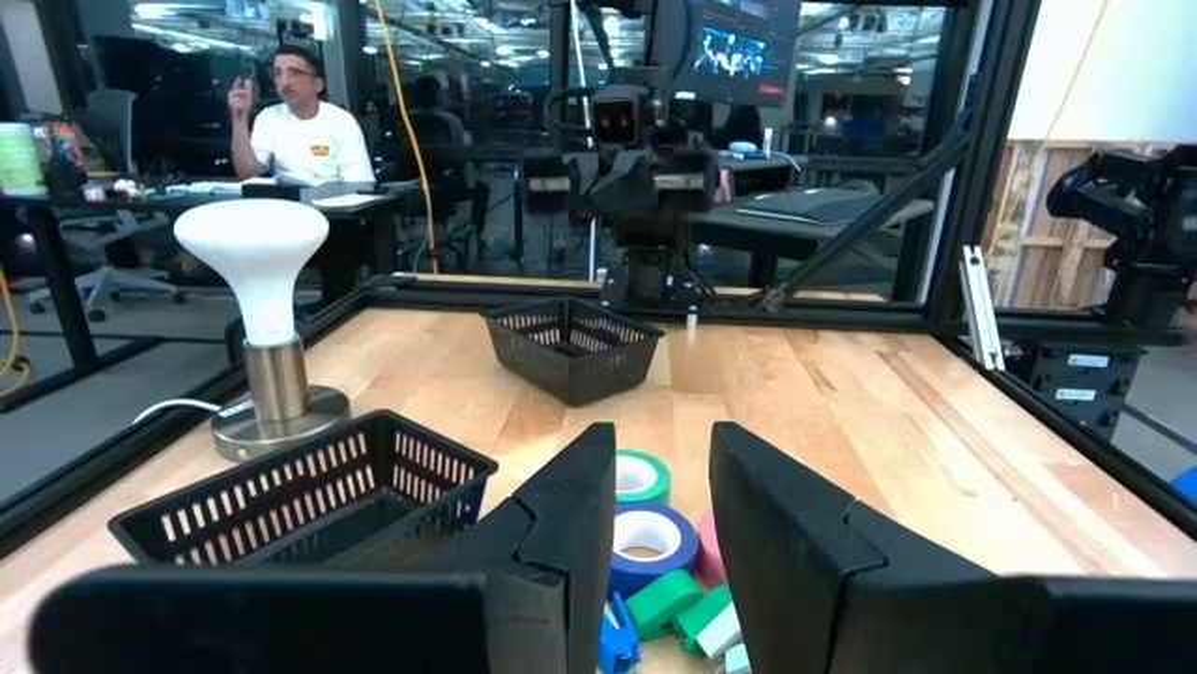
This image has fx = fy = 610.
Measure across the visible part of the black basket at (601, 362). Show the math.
True size ≈ 16.7 cm
Edges: (487, 320), (643, 377)
Apparent size = √((643 − 487)² + (377 − 320)²) = 166 px
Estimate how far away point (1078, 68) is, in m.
3.23
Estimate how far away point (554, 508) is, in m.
0.07
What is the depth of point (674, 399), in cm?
56.1
